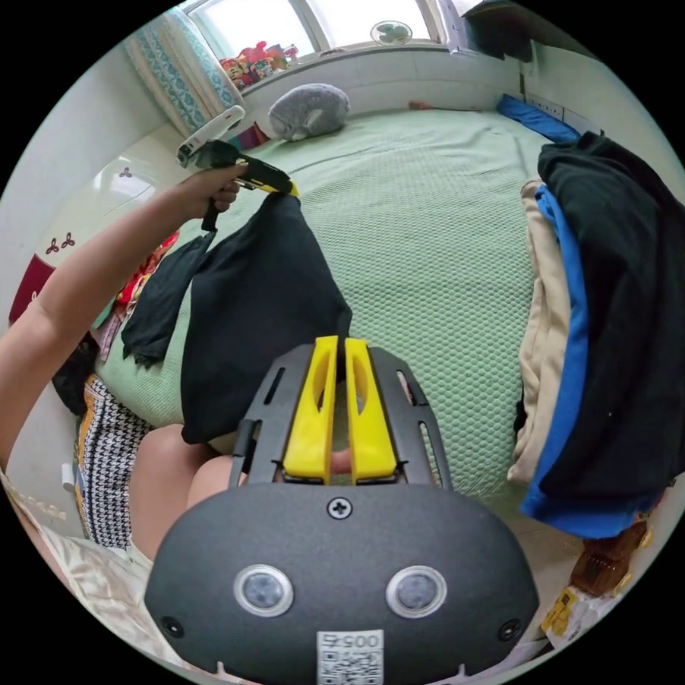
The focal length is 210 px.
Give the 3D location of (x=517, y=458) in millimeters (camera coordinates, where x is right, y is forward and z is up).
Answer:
(112, 96, -73)

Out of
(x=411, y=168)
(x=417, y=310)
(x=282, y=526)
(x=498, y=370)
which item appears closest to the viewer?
(x=282, y=526)

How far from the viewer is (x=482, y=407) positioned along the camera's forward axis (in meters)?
0.162

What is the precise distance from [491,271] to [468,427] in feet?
0.580

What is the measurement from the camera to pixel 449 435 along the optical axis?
6.46 inches

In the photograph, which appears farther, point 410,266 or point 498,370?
point 410,266

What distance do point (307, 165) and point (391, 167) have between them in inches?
12.09

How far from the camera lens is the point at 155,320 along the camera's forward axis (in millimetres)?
396

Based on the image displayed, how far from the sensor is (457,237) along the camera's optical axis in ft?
0.779

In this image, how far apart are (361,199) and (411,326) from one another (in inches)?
10.79

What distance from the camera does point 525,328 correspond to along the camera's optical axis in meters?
0.174

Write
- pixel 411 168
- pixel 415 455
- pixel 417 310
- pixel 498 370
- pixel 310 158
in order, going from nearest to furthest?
pixel 415 455 < pixel 498 370 < pixel 417 310 < pixel 411 168 < pixel 310 158

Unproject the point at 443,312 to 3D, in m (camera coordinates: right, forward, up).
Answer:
(0.106, 0.209, 0.032)

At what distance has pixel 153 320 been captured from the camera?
401 mm

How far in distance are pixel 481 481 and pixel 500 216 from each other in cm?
34.2

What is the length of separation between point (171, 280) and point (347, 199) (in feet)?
1.546

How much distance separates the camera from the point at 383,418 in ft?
0.230

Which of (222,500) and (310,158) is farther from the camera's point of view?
(310,158)

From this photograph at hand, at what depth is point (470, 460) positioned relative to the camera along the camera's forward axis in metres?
0.152

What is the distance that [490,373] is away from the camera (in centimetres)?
17.0

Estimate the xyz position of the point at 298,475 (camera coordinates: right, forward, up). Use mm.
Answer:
(-13, 55, -39)

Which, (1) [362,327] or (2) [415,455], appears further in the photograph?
(1) [362,327]

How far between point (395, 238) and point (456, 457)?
0.270 metres
